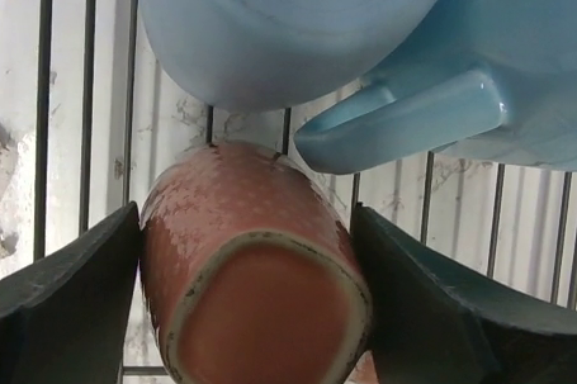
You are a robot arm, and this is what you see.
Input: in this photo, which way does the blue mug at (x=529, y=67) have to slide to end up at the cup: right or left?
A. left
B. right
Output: A. left
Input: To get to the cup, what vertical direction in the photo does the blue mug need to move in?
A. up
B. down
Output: B. down
